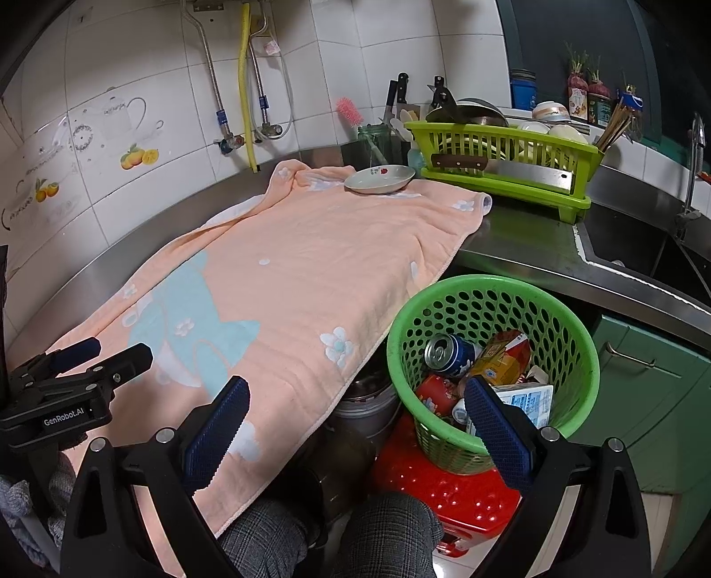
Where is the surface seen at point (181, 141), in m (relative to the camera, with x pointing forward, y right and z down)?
(0.479, -0.421, -0.392)

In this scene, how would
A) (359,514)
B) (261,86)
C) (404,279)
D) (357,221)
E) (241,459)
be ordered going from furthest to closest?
(261,86) > (357,221) > (404,279) > (359,514) > (241,459)

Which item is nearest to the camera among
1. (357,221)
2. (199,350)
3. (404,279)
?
(199,350)

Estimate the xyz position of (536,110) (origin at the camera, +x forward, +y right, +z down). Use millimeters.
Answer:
(438, 453, -479)

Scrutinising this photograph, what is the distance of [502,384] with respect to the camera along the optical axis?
0.296 meters

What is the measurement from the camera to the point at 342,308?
314 millimetres

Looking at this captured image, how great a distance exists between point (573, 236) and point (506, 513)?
0.515 meters

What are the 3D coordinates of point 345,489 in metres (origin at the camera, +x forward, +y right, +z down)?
(0.638, -0.025, 0.528)

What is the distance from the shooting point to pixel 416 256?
398mm

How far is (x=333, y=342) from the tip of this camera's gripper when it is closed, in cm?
15.5

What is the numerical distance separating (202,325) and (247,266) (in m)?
0.140

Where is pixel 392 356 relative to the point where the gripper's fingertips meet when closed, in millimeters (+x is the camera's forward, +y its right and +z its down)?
(166, 40, 23)

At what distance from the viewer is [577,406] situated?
0.669ft

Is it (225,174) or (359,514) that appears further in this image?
(225,174)

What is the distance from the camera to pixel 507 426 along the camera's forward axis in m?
0.072

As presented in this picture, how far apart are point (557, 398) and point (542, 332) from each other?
0.106 metres

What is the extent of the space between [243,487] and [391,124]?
865mm

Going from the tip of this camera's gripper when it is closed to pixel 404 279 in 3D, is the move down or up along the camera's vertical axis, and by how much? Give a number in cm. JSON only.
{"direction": "up", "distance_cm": 6.7}

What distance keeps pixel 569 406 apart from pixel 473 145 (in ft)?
1.612

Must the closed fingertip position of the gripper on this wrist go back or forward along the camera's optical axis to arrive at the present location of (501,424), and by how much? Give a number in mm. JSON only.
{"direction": "back", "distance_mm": 54}

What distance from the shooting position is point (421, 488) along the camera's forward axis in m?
0.375

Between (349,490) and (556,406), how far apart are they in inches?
24.15

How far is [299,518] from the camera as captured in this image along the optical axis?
299mm

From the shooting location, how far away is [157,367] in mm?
278

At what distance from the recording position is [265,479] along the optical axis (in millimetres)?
206

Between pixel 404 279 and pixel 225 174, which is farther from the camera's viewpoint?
pixel 225 174

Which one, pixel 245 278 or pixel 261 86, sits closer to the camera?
pixel 245 278
